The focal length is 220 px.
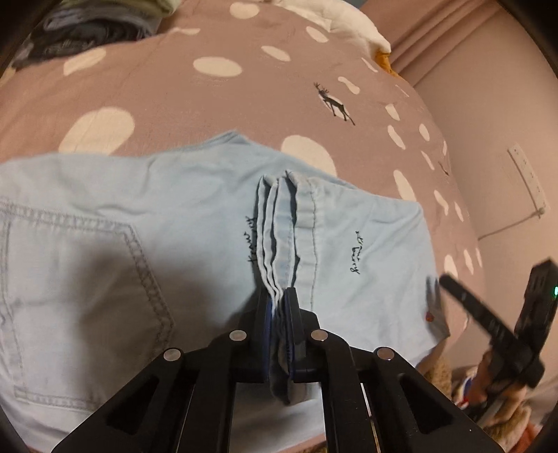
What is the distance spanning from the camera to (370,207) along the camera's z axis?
0.195m

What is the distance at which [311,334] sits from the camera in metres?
0.081

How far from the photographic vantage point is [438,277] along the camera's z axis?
0.257m

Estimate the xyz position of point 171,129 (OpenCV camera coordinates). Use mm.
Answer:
(-84, -87, 139)

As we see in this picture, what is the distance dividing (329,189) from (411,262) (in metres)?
0.137

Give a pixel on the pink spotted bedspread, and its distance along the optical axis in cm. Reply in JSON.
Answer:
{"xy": [174, 101], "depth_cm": 15.2}

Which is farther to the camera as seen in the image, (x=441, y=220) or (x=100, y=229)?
(x=441, y=220)

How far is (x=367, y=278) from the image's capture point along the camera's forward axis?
170 millimetres

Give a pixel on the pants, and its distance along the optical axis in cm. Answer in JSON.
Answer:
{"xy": [279, 223], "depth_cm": 14.3}

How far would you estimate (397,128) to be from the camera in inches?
17.54

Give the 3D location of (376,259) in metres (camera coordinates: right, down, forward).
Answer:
(0.090, 0.019, 0.182)

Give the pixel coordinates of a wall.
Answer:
(488, 104)

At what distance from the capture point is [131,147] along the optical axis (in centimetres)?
11.8

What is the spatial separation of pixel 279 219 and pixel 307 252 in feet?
0.096

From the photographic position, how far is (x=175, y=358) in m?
0.063

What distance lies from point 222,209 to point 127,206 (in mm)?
57

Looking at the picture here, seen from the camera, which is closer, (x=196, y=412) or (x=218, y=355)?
(x=196, y=412)

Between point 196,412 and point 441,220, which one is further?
point 441,220

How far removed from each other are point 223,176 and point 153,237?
6.0 centimetres

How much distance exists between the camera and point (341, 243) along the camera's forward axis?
0.544ft
